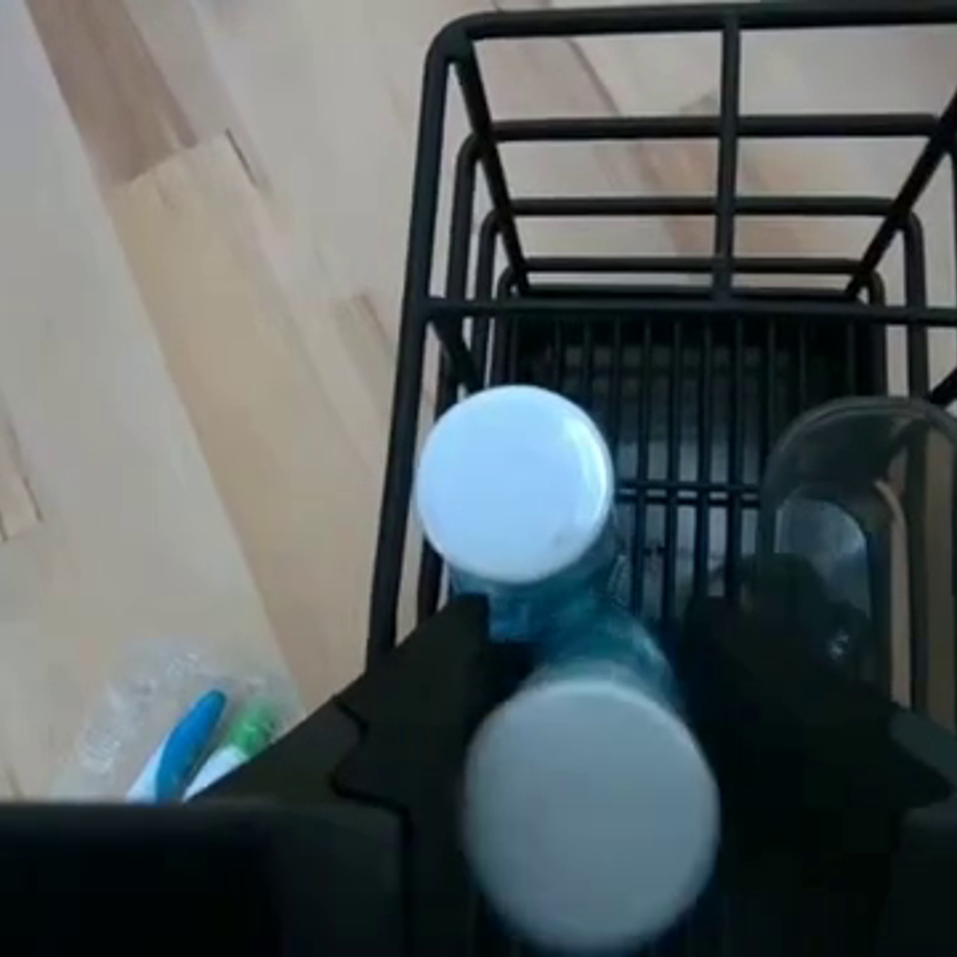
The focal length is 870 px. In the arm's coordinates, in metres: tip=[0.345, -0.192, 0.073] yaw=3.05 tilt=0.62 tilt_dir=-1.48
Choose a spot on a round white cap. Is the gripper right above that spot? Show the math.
Round white cap: at (517, 493)
Going straight down, the gripper lands at: (590, 627)
Error right in the picture ≈ -0.007 m
Error up in the picture ≈ 0.012 m
Picture right, in the arm's axes = (cos(yaw), sin(yaw)) = (cos(3.05), sin(3.05)) = (-0.996, 0.091)
Picture up, in the arm's axes = (-sin(yaw), cos(yaw)) = (-0.091, -0.996)
Move = error right × picture right + error up × picture up = -0.007 × (-0.996, 0.091) + 0.012 × (-0.091, -0.996) = (0.006, -0.013) m
New position = tip + move = (0.345, -0.192) + (0.006, -0.013) = (0.351, -0.205) m
Distance to move = √(0.006² + (-0.013)²) = 0.014 m
Lined up (within 0.02 m)? 0.014 < 0.02, so yes
